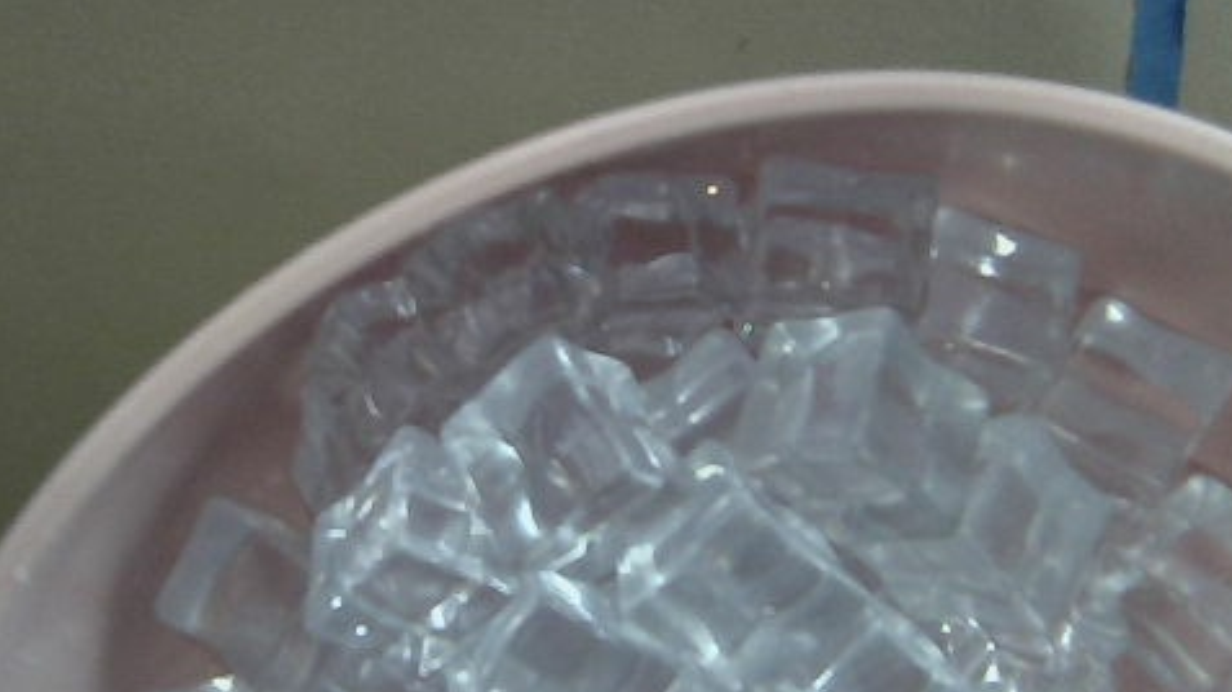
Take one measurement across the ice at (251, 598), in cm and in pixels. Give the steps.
Actual size ≈ 2.1 cm
Edge pixels: (222, 656), (287, 527)
Apparent size = √((287 − 222)² + (656 − 527)²) = 144 px
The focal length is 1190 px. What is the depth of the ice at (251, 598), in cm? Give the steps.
Distance from the camera = focal length × actual size ÷ apparent size = 1190 × 2.1 ÷ 144 = 17.4 cm
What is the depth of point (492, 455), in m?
0.159
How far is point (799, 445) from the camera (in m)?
0.158
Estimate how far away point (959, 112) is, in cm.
10.9
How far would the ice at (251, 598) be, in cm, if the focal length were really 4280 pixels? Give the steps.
Distance from the camera = focal length × actual size ÷ apparent size = 4280 × 2.1 ÷ 144 = 62.4 cm
